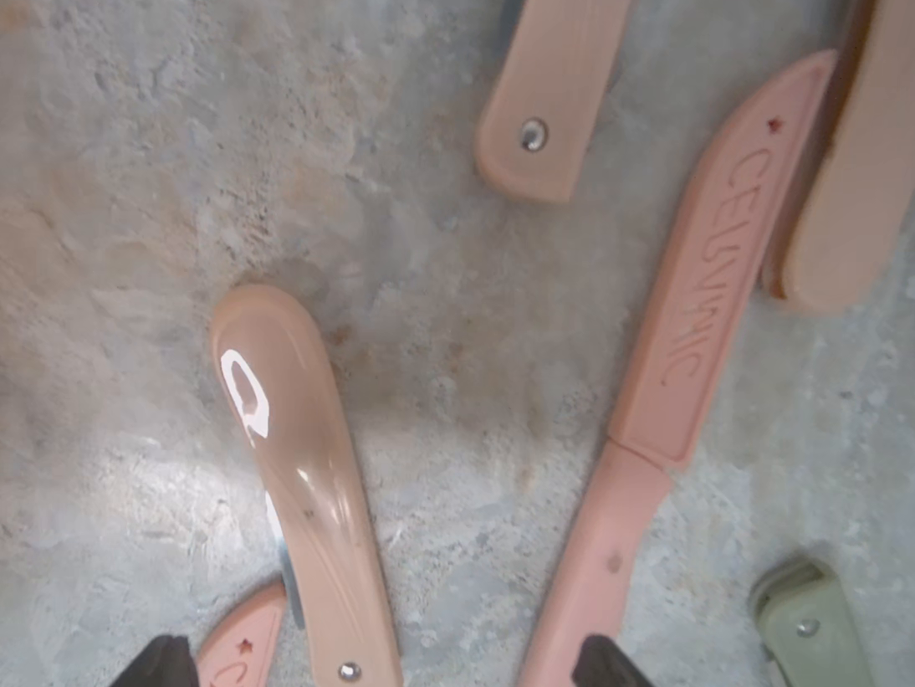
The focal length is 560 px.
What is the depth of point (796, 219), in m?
0.122
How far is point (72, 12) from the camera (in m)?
0.109
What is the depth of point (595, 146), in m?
0.121
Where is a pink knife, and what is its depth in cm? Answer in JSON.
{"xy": [738, 185], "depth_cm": 12.0}
